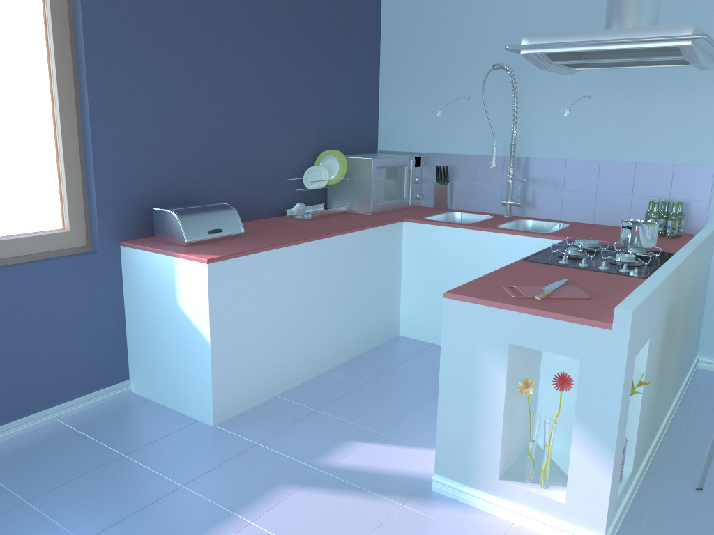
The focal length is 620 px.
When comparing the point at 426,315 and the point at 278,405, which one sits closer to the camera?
the point at 278,405

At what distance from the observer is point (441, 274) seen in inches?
145

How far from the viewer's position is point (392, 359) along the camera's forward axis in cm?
353

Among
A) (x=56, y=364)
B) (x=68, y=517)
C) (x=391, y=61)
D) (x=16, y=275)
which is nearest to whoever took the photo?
(x=68, y=517)

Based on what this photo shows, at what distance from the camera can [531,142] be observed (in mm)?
3827

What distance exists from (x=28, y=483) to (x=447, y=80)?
3263mm

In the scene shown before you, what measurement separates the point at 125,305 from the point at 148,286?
0.23 metres

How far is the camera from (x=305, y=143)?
384cm

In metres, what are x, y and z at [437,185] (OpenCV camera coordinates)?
(0.54, -0.55, 4.16)

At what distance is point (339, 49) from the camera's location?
397 cm

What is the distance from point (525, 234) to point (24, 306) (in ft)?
7.99

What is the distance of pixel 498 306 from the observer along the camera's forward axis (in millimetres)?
1997

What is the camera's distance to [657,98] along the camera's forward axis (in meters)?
3.38

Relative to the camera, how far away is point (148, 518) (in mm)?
2077

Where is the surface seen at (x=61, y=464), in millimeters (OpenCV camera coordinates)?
(-1140, 763, 2388)

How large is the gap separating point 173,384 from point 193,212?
80 cm

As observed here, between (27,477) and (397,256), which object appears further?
(397,256)

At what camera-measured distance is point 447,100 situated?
13.5ft

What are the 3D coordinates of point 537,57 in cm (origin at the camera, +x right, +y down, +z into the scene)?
(72, -83, 244)

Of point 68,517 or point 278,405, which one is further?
point 278,405

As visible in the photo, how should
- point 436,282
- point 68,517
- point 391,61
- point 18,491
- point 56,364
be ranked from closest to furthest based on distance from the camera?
point 68,517 < point 18,491 < point 56,364 < point 436,282 < point 391,61

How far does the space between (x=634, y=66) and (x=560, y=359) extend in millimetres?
1320

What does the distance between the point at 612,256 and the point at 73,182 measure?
2.35 metres
